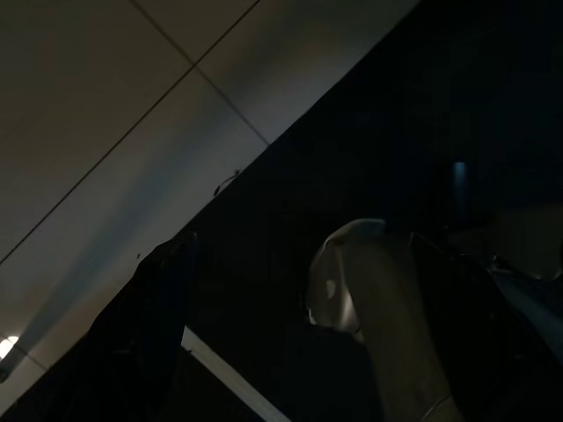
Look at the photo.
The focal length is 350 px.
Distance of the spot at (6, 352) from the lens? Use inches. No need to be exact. 22
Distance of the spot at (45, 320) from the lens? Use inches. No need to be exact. 22
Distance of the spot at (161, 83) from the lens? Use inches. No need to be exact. 21
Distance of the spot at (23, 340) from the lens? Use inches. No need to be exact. 22
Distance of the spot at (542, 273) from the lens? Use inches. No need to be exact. 13
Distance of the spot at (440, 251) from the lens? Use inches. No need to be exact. 4
